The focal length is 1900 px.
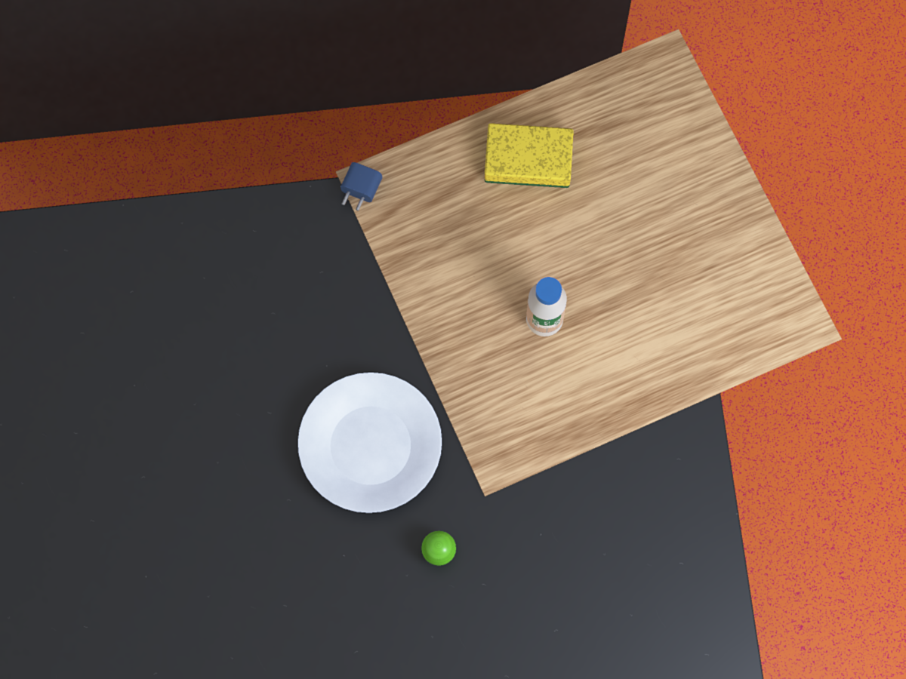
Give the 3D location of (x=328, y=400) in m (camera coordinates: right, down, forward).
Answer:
(-0.148, 0.073, 2.255)

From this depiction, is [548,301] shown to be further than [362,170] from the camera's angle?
No

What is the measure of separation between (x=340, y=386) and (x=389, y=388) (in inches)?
2.30

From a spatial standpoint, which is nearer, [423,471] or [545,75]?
[423,471]

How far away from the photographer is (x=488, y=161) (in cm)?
232.4

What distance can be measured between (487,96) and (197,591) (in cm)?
112.5

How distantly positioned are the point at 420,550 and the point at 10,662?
488 mm

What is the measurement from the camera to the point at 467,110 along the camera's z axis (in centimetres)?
302.6

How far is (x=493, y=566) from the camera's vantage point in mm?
2215

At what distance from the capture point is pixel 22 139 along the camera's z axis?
301.3cm

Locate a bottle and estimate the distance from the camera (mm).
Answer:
[546,307], 2202 mm

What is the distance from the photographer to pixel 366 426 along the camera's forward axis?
2.259m

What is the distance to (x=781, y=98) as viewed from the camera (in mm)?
3030

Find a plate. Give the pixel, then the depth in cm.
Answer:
(369, 442), 225.3 cm

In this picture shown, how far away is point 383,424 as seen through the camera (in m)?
2.260

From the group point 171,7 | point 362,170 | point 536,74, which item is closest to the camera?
point 362,170

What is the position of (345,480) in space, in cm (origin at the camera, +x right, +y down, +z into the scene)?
(-12.7, 16.6, 223.9)

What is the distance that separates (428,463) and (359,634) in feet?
0.703

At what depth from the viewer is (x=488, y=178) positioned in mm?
2331
